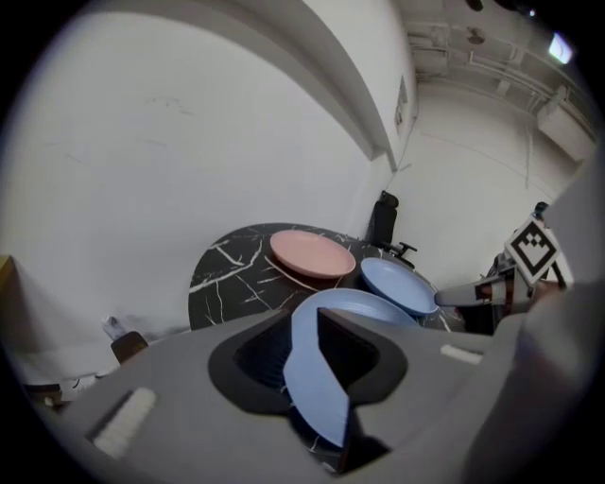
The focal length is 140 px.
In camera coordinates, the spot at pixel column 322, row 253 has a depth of 445 mm.
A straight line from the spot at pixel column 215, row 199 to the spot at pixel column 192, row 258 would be 214 mm long.
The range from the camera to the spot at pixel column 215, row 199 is 391 mm.
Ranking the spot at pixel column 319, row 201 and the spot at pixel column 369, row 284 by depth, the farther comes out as the spot at pixel column 319, row 201.
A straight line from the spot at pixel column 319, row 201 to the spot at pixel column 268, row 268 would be 630 mm long.
